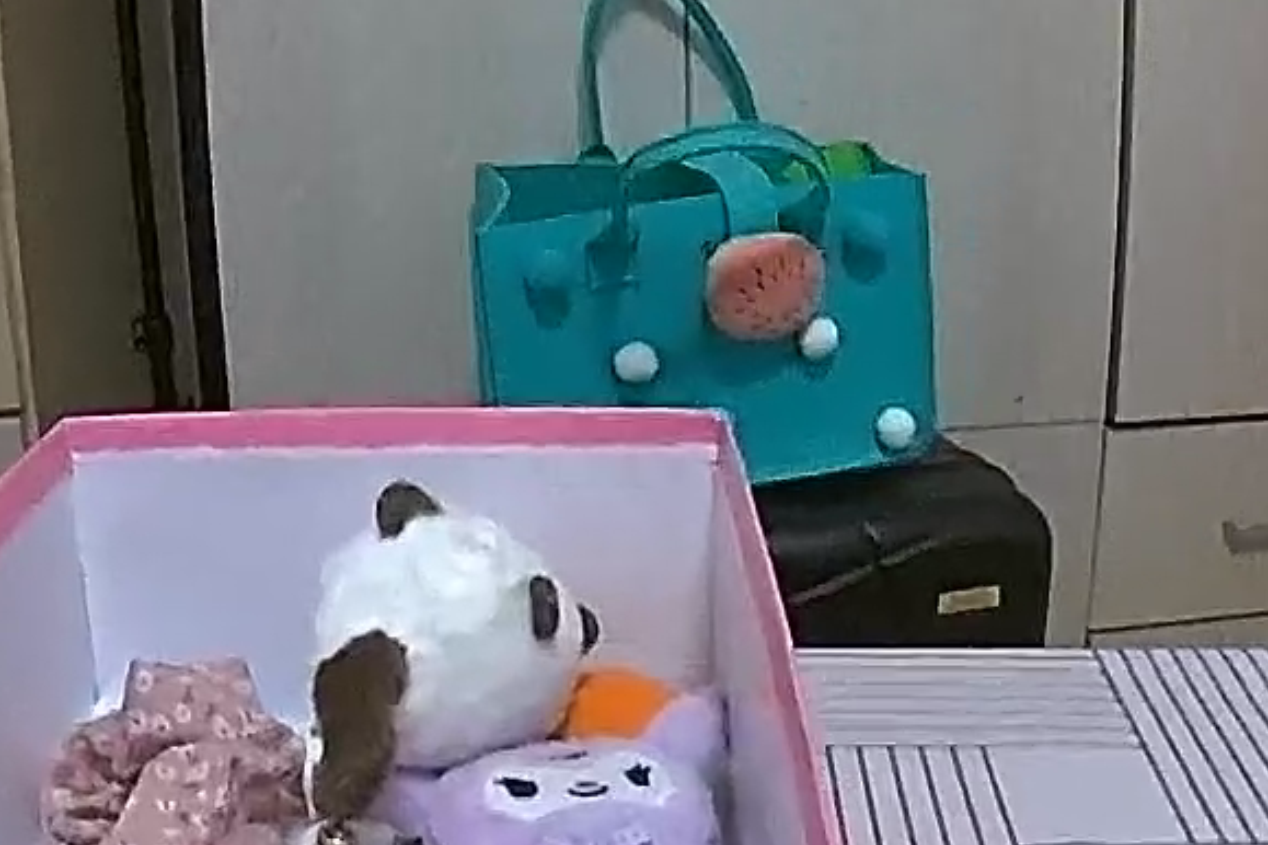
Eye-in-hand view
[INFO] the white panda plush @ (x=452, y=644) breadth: 66 mm.
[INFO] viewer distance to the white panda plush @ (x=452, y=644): 406 mm.
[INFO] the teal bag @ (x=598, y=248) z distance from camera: 962 mm.
